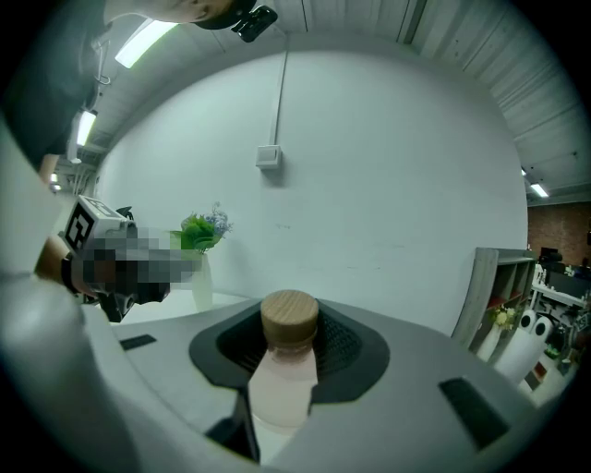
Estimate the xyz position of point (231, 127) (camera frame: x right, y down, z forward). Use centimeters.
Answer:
(-31.6, -52.6, 55.0)

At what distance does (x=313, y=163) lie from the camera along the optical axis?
501 millimetres

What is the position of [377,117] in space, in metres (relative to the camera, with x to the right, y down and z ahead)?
(0.354, -0.505, 0.448)

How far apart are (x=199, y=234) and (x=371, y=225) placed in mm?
572

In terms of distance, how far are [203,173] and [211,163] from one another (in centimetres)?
6.5

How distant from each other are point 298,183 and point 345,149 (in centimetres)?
23.3

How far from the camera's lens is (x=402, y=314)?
459mm

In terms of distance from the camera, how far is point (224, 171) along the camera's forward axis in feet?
1.837

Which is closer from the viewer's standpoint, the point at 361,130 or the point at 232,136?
the point at 361,130

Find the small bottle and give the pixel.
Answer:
[286,361]

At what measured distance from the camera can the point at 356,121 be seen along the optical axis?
464 mm

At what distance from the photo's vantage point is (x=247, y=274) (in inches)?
21.77

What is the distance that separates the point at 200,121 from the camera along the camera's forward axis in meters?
0.581

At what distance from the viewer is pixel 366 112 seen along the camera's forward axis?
1.491ft

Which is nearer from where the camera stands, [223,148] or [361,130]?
[361,130]

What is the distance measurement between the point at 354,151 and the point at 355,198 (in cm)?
18.8

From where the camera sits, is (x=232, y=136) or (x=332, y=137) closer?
(x=332, y=137)

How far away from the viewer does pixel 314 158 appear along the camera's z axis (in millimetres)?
500
